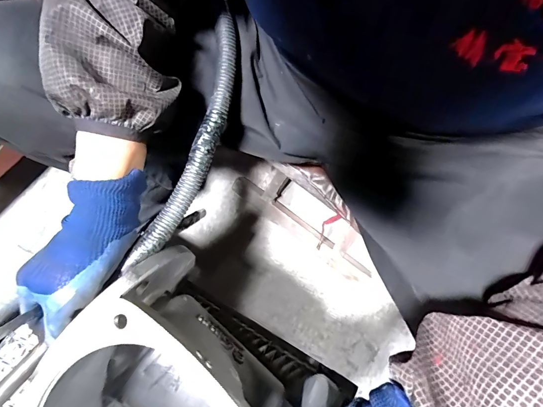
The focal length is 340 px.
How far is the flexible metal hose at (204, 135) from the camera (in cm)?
31.3
